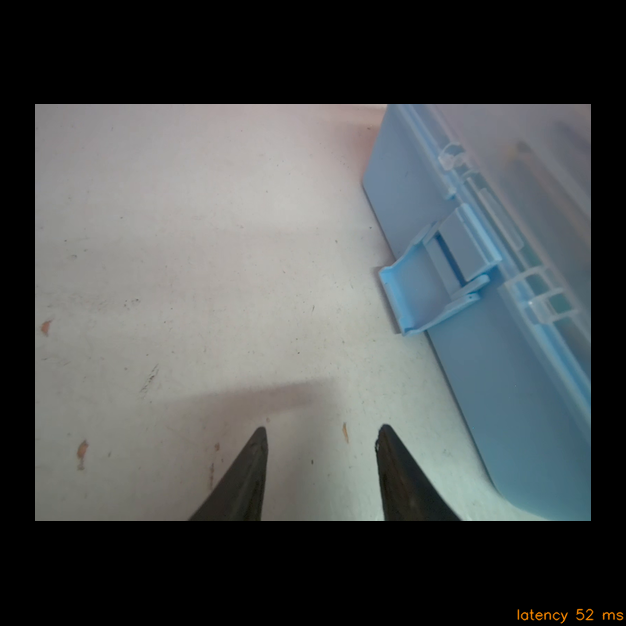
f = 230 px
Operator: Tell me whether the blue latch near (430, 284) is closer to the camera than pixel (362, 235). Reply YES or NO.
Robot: YES.
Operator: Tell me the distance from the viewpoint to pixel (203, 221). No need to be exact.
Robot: 17 cm.
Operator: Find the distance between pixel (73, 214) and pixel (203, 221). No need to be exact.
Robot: 8 cm.
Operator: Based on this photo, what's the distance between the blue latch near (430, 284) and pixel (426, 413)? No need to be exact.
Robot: 7 cm.
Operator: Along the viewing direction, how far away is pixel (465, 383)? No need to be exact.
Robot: 14 cm.
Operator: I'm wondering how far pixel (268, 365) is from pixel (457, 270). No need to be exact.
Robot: 12 cm.
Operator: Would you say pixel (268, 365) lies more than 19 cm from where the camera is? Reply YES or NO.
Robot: NO.
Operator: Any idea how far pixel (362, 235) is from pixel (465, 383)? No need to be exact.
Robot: 12 cm.
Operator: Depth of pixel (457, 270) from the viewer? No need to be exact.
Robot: 12 cm.
